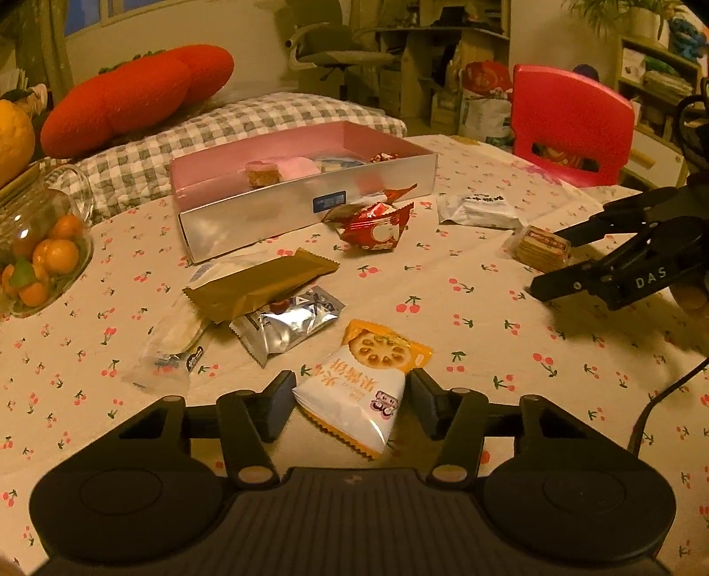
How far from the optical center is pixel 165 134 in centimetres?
37.1

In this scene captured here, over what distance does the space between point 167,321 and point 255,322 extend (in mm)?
62

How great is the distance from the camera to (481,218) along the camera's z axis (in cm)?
27.5

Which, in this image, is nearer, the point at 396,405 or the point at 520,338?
the point at 396,405

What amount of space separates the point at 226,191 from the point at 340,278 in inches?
8.58

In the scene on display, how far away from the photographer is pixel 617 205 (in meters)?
0.207

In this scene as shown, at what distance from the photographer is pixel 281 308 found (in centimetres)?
18.5

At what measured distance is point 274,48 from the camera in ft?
5.637

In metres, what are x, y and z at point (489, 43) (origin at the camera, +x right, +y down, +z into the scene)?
(0.828, -1.534, 1.388)

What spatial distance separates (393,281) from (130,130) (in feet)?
1.412

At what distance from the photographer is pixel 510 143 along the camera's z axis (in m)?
1.569

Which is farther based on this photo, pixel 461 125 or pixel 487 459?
pixel 461 125

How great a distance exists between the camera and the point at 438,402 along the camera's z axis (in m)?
0.108

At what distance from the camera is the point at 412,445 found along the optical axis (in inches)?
5.41

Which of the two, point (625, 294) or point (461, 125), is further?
point (461, 125)

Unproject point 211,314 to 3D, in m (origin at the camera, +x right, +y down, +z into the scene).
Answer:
(-0.074, 0.008, 0.165)

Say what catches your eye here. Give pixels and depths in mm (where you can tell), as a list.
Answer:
- orange-and-white cracker packet (366, 383): 146 mm
- clear wrapper (175, 341)
- silver packet (288, 324): 181 mm
- gold bar (262, 284): 194 mm
- red plastic chair (572, 124): 495 mm

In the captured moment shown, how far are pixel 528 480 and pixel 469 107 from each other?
6.262 feet
